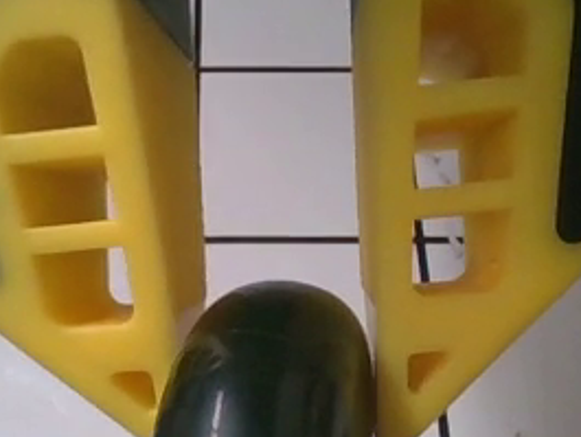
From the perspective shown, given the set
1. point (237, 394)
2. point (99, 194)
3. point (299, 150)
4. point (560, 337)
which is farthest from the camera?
point (299, 150)

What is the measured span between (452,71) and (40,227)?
1.95 inches

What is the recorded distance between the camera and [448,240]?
390mm

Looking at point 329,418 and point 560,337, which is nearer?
point 329,418

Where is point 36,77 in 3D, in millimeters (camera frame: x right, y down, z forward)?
(-28, -15, 94)

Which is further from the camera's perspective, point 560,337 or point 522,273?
point 560,337

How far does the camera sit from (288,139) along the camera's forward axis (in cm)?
41.5

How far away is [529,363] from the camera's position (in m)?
0.36

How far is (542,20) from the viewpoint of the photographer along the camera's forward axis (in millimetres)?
88

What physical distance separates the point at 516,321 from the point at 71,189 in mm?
53

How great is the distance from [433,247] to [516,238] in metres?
0.29

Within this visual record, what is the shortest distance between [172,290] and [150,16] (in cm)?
3.2

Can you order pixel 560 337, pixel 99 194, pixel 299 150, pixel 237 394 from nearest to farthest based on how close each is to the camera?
1. pixel 237 394
2. pixel 99 194
3. pixel 560 337
4. pixel 299 150

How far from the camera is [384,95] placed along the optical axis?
3.63 inches

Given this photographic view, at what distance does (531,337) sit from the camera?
366mm

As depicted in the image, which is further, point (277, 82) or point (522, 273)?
point (277, 82)

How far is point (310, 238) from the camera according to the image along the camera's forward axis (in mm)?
385

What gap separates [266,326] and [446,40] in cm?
3.7

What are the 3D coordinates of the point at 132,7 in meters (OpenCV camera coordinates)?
(-0.017, -0.023, 0.095)

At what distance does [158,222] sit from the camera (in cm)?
9.7

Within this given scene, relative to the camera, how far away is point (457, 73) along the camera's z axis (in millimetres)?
101

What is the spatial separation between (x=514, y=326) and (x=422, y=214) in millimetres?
17

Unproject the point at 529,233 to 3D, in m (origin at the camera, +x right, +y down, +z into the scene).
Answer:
(0.026, 0.002, 0.096)
